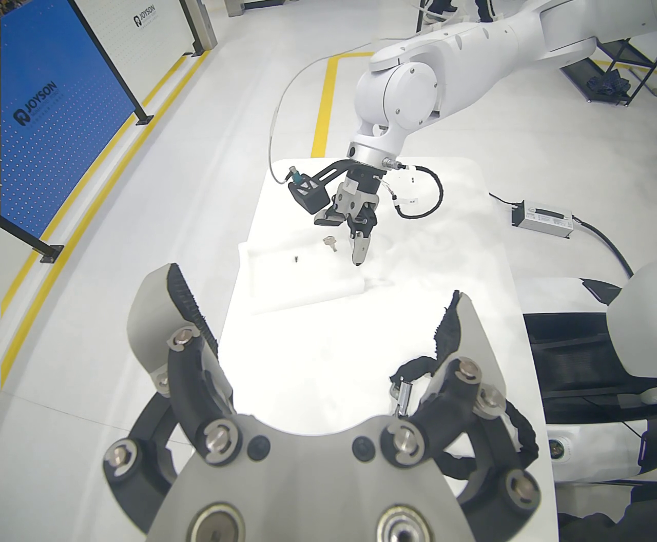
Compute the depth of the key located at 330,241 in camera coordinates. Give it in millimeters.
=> 567 mm
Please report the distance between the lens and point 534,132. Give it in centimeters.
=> 160.5 cm
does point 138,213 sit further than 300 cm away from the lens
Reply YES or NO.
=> NO
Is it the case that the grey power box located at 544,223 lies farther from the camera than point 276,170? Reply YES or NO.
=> YES
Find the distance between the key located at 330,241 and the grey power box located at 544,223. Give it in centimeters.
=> 130.4 cm
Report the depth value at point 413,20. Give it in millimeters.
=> 2651 mm
